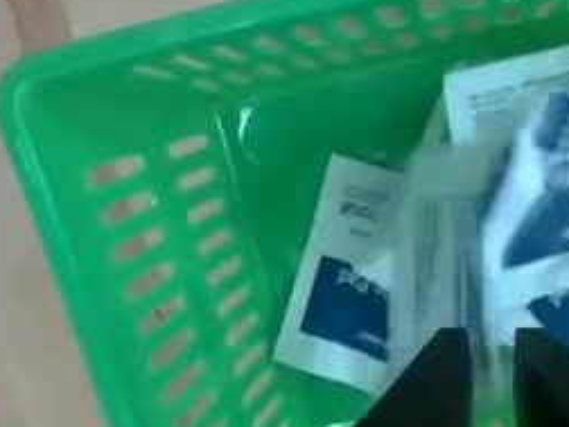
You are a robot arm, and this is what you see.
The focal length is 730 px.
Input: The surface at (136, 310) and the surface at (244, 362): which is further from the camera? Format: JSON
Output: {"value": "surface at (244, 362)"}
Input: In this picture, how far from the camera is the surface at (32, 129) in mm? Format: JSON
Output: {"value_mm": 125}
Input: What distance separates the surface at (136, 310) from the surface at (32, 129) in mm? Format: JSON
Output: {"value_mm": 36}
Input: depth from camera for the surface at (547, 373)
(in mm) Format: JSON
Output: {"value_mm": 85}
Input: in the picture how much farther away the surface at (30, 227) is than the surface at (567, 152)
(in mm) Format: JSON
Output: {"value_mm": 56}
